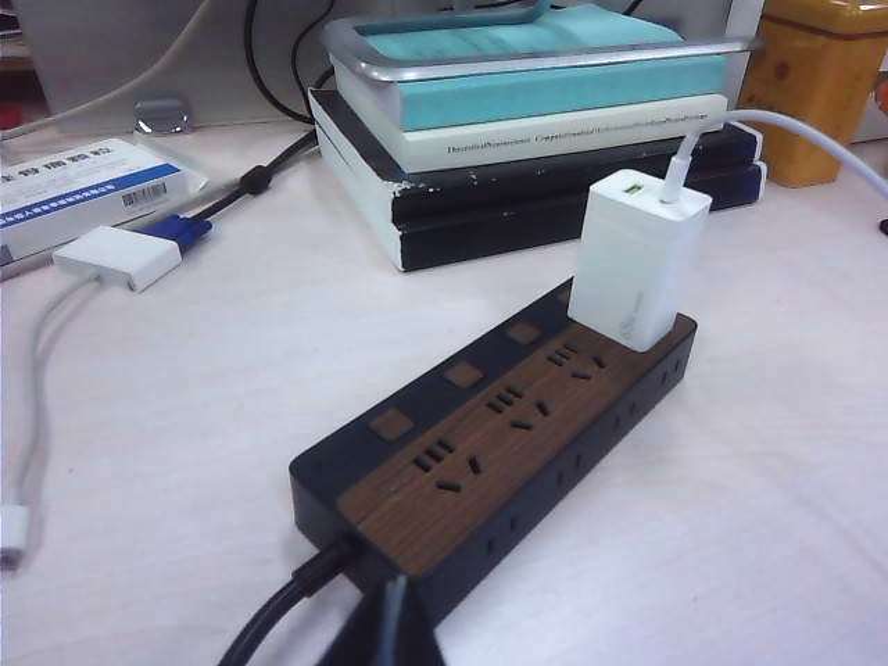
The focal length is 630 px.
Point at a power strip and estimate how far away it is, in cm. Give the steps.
Position in the image: (487, 459)
Edge pixels: (373, 408), (513, 547)
Span in pixels = √((513 - 373)² + (547 - 408)²) = 197 px
Real span ≈ 7.5 cm
Distance = focal length · real span / span in pixels = 630 · 7.5 / 197 = 24.0 cm
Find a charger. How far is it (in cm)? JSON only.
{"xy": [633, 260], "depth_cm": 26.6}
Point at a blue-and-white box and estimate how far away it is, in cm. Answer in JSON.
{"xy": [82, 186], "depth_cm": 42.1}
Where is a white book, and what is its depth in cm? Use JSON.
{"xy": [555, 136], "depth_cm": 42.1}
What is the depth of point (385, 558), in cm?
19.8
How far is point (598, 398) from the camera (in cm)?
25.9
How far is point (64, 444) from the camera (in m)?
0.27
